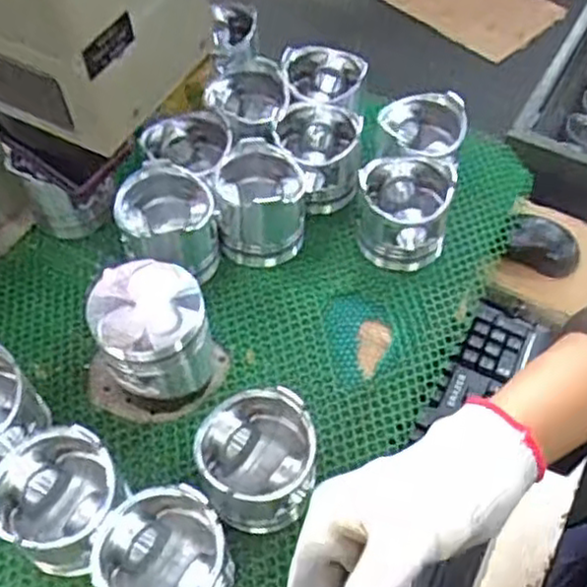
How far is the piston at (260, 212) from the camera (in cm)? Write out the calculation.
Opposite edges: (260, 140), (260, 268)
True span: about 12.8 cm
Span in pixels = 268 - 140 = 128 px
Focal length: about 730 px
Distance = focal length * true span / span in pixels = 730 * 12.8 / 128 = 73.0 cm
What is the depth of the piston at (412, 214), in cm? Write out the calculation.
Opposite edges: (406, 155), (406, 272)
True span: about 11.8 cm
Span in pixels = 272 - 155 = 117 px
Distance = focal length * true span / span in pixels = 730 * 11.8 / 117 = 73.6 cm
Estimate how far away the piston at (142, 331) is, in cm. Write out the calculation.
Opposite edges: (150, 259), (150, 402)
True span: about 12.1 cm
Span in pixels = 402 - 259 = 143 px
Distance = focal length * true span / span in pixels = 730 * 12.1 / 143 = 61.8 cm
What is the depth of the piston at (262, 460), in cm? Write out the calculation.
Opposite edges: (254, 388), (254, 534)
True span: about 11.7 cm
Span in pixels = 534 - 388 = 146 px
Distance = focal length * true span / span in pixels = 730 * 11.7 / 146 = 58.5 cm
